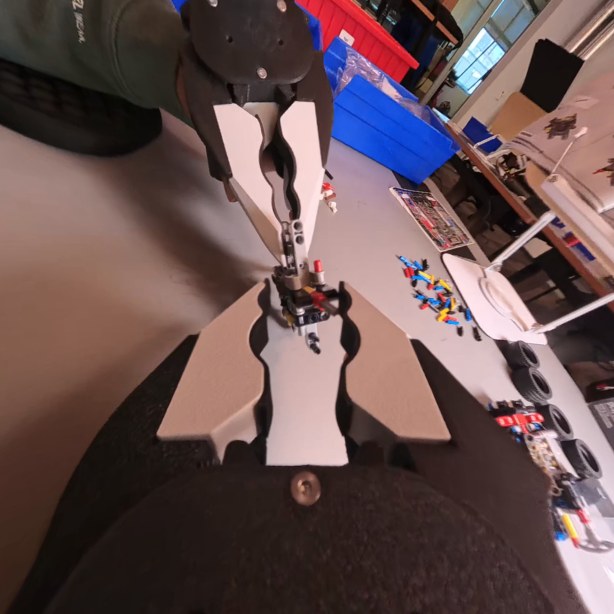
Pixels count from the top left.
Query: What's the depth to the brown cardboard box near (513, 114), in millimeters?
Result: 1646 millimeters
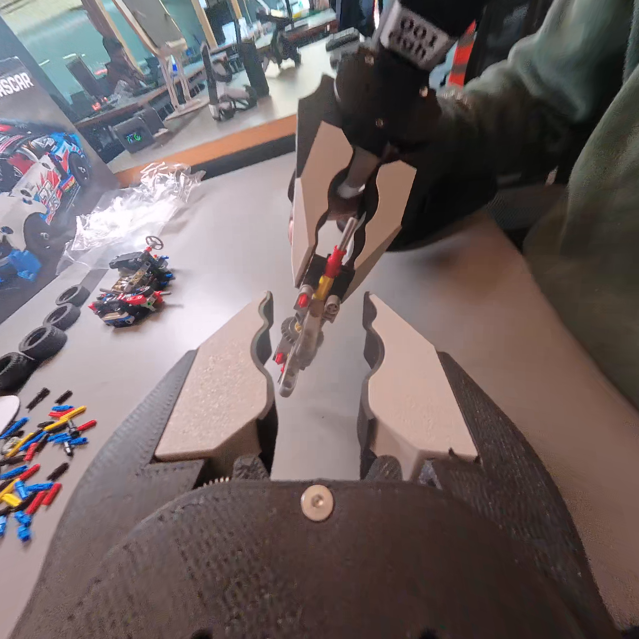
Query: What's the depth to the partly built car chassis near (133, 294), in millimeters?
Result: 338 millimeters
